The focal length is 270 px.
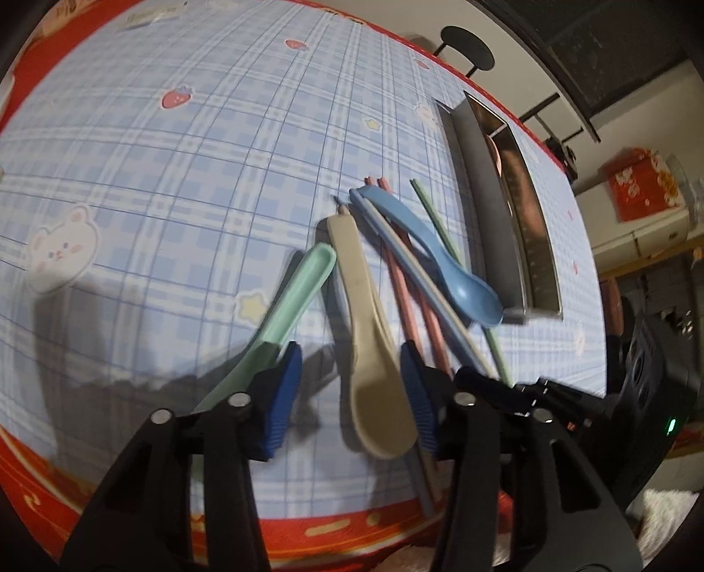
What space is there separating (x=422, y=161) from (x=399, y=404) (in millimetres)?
209

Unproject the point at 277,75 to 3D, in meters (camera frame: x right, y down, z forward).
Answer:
(-0.068, -0.189, 0.187)

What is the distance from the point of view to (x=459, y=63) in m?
0.870

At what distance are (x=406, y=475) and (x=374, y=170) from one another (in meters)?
0.228

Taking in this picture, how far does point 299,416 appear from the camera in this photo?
0.133 metres

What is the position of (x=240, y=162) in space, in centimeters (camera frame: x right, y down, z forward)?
(-7.2, -7.8, 15.4)

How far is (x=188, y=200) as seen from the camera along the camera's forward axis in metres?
0.134

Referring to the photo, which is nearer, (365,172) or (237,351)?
(237,351)

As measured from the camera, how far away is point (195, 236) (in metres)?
0.132

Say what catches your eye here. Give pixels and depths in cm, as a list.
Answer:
- beige spoon (374,374): 14.5 cm

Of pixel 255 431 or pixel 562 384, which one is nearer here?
pixel 255 431

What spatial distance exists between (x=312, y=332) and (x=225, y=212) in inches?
3.40

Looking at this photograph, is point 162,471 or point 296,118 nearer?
point 162,471

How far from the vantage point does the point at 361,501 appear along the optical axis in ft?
0.429

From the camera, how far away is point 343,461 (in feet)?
0.443

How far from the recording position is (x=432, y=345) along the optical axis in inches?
7.19

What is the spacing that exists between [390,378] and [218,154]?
0.575ft

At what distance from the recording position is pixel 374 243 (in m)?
0.183
